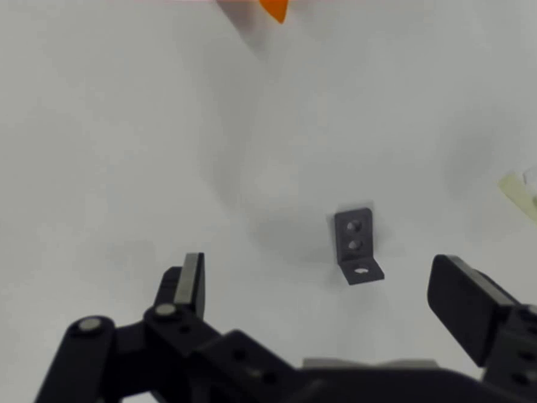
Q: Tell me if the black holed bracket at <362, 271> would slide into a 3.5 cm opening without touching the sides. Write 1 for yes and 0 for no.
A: 1
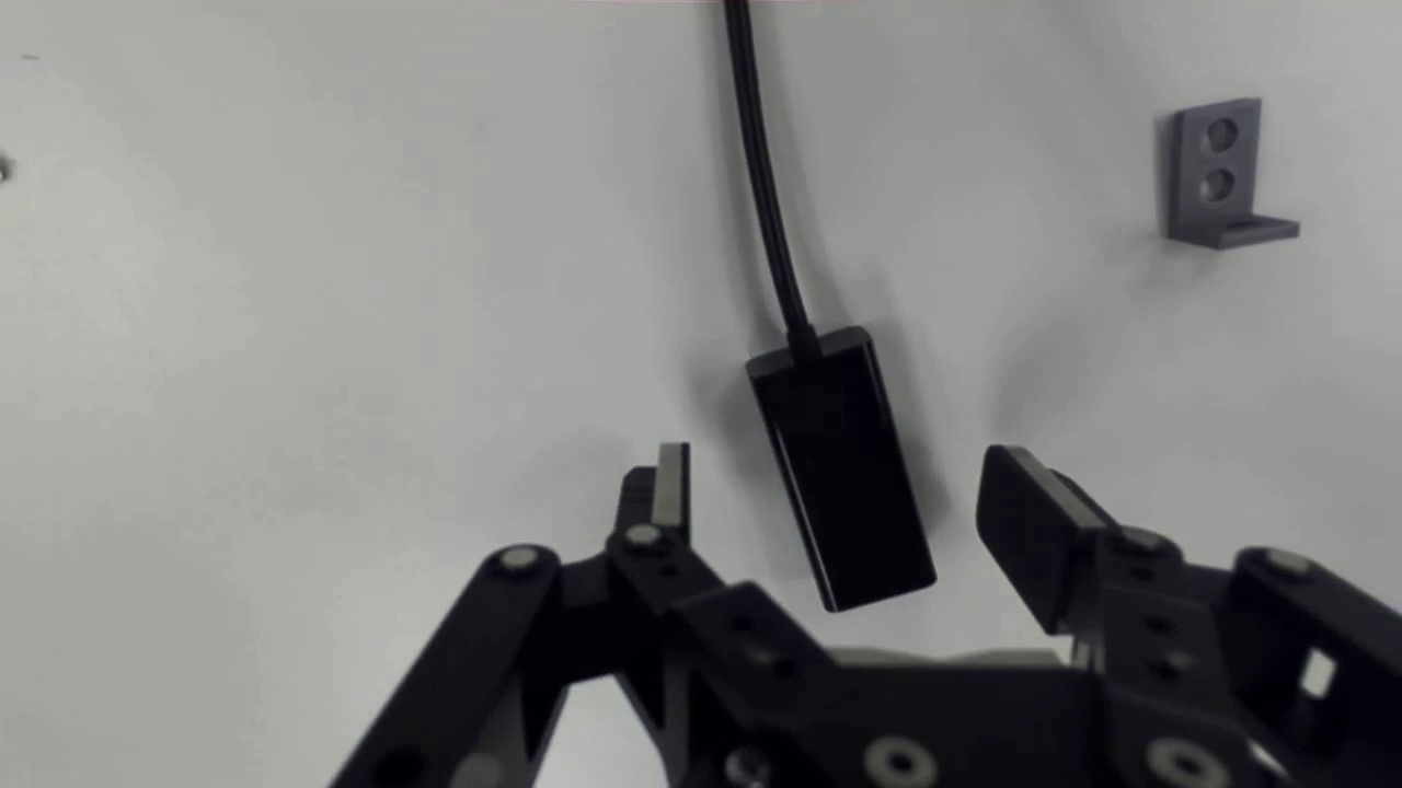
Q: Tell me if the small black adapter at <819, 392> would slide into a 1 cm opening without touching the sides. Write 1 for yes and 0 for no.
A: 0
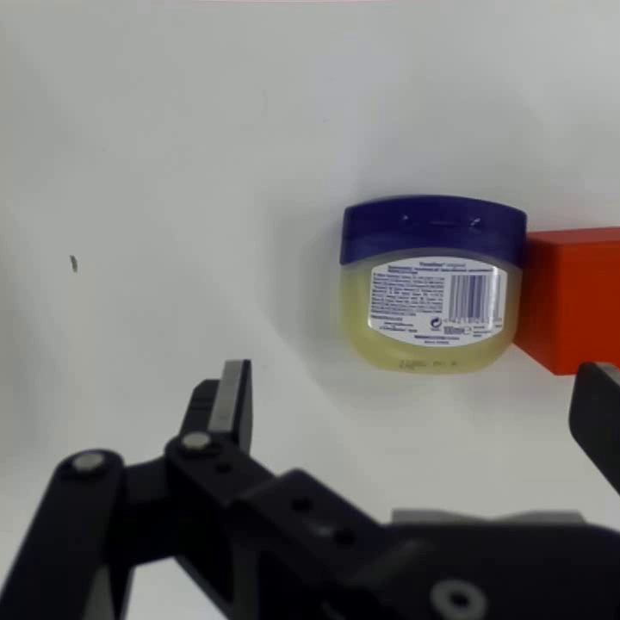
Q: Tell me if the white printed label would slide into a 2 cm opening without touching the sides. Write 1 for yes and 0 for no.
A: 0
